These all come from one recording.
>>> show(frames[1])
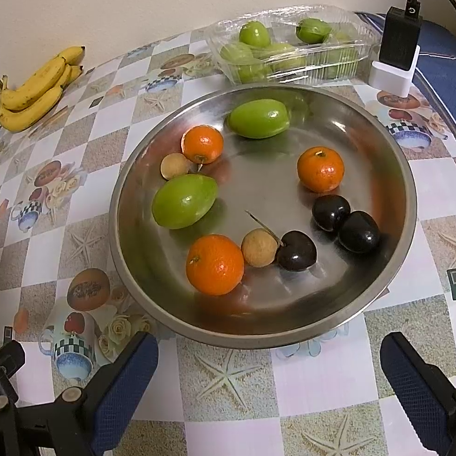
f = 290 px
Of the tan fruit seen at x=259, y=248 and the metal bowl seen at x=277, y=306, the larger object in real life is the metal bowl.
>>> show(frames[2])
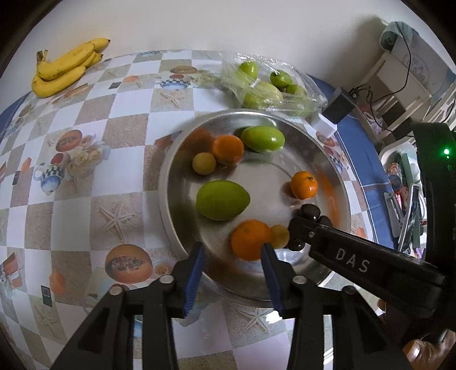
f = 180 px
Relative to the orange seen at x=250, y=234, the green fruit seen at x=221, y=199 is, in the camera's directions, 27 mm left, 31 mm up and 3 mm forward.
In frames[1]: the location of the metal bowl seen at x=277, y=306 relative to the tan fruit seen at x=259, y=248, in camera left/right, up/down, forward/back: 12 mm right, 40 mm down and 4 mm forward
